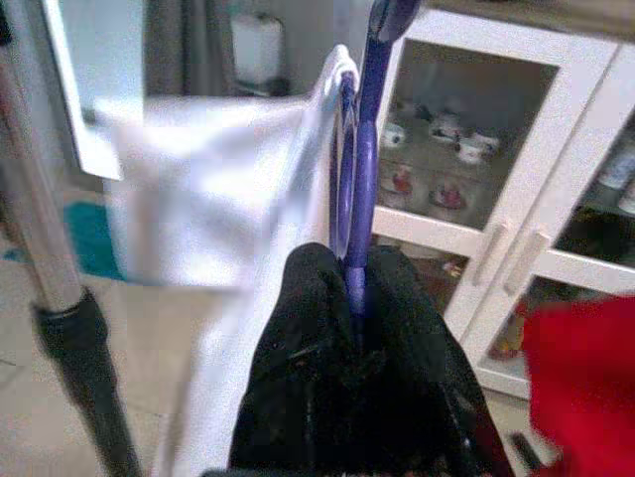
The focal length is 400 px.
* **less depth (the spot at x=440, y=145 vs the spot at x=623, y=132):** spot at x=623, y=132
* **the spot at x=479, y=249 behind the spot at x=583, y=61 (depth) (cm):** 19
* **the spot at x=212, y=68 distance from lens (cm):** 86
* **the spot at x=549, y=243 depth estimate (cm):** 72
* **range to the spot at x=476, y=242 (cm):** 75
